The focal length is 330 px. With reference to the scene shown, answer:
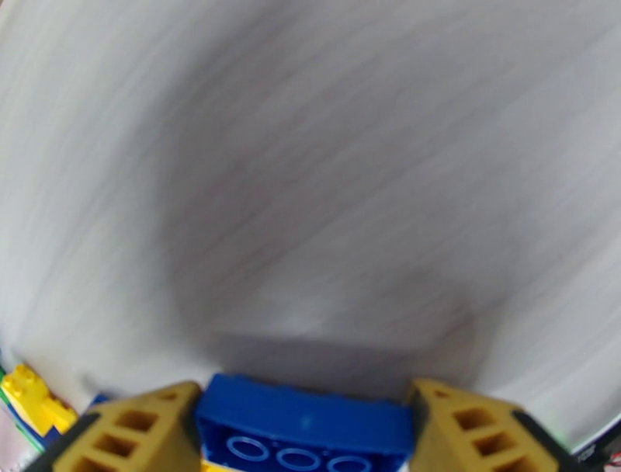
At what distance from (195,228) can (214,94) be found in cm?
3.4

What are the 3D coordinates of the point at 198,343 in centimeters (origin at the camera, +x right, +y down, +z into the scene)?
(-3.5, 3.3, 9.4)

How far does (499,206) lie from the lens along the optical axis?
65 mm

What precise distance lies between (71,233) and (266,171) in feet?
0.249

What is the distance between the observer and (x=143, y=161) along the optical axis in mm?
75

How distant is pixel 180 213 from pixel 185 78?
0.034 meters

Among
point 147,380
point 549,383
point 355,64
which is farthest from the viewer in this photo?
point 147,380

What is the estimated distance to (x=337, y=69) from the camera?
0.061 meters

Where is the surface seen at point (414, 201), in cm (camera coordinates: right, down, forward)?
(2.3, -0.8, 6.8)

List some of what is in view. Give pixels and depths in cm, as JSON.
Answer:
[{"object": "blue lego", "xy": [303, 426], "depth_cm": 7.5}]

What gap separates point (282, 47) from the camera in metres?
0.061

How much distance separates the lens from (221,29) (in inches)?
2.39

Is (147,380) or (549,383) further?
(147,380)

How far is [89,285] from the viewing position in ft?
0.313

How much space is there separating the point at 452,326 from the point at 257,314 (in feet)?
0.173

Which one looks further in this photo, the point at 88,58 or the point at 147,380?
the point at 147,380

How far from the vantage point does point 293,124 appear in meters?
0.067

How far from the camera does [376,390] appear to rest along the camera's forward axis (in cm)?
9.0
